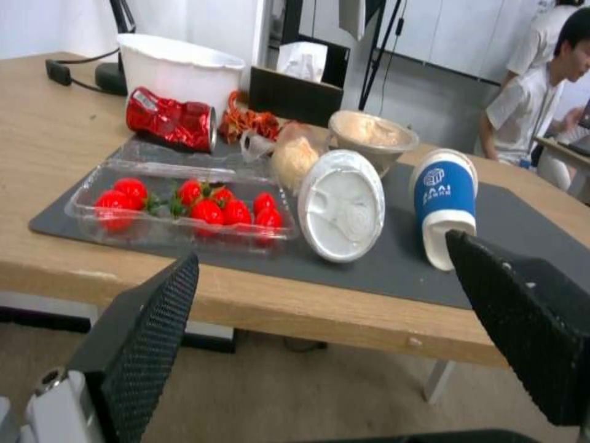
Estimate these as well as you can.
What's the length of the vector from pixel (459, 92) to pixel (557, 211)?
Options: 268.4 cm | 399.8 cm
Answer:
268.4 cm
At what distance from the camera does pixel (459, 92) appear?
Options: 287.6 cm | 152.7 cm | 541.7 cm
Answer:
287.6 cm
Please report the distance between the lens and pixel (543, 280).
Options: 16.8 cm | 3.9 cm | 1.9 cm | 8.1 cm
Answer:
8.1 cm
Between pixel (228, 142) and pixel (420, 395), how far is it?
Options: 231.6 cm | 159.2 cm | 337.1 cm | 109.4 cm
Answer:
109.4 cm
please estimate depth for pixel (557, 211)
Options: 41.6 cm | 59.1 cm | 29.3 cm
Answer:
59.1 cm
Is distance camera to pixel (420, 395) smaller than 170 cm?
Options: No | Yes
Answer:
Yes
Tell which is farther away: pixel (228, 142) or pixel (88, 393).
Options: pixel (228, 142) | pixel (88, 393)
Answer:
pixel (228, 142)
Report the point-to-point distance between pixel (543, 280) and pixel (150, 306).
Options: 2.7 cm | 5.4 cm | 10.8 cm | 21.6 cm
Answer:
10.8 cm
